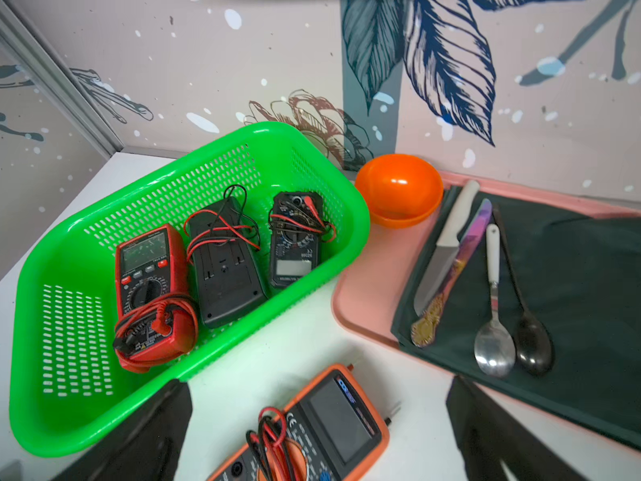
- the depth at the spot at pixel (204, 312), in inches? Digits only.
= 12.8
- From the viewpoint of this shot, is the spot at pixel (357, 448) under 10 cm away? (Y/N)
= N
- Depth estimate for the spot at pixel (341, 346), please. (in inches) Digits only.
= 12.6
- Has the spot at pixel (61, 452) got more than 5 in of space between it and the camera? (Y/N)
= Y
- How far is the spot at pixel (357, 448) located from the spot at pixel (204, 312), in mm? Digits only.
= 212
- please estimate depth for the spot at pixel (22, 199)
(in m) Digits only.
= 0.497
